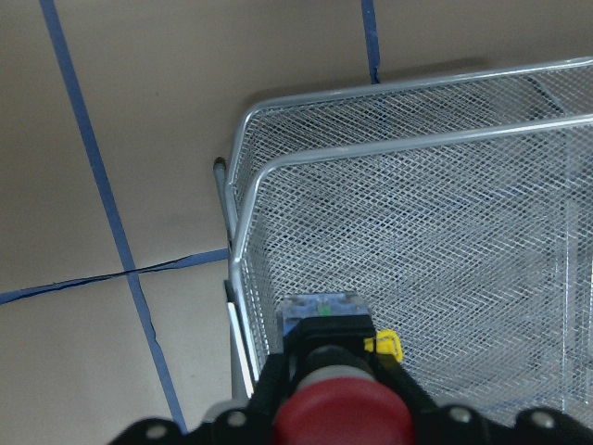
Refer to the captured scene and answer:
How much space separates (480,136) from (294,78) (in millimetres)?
181

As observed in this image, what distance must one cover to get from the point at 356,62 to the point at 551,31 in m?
0.171

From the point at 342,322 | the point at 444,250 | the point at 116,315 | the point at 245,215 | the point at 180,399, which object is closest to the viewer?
the point at 342,322

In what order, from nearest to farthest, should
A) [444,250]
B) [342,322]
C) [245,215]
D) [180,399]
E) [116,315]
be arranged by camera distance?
1. [342,322]
2. [245,215]
3. [444,250]
4. [116,315]
5. [180,399]

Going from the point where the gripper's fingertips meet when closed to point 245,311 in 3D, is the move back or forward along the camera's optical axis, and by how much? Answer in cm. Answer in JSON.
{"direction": "forward", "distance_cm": 3.5}

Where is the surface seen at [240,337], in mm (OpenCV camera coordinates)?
(-26, 52, 194)

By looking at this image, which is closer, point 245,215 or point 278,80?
point 245,215

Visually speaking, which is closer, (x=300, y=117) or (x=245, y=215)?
(x=245, y=215)

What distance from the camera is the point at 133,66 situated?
33.5cm

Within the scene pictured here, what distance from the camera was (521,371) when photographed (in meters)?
0.373

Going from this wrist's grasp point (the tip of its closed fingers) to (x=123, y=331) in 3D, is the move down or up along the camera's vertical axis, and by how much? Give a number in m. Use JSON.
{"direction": "down", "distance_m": 0.042}

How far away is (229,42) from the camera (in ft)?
1.108

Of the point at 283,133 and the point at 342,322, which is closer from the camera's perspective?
the point at 342,322

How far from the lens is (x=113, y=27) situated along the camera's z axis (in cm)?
32.6

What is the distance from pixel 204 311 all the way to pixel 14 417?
0.209 metres

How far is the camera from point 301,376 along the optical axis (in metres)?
0.143

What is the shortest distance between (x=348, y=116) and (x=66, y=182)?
237 mm

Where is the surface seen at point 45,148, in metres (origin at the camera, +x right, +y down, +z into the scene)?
(-0.202, -0.059, 0.343)

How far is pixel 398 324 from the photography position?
13.75 inches

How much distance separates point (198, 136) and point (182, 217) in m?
0.070

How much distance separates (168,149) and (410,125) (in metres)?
0.202

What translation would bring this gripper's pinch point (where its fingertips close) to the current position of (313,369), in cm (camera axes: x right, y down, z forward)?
(-0.7, -1.0, -2.0)

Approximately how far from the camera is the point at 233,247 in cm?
19.2

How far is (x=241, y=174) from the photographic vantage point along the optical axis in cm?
26.3

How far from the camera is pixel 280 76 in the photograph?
1.143 feet

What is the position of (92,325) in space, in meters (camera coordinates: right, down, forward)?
(-0.186, 0.093, 0.388)

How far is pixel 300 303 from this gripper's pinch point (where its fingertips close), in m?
0.032
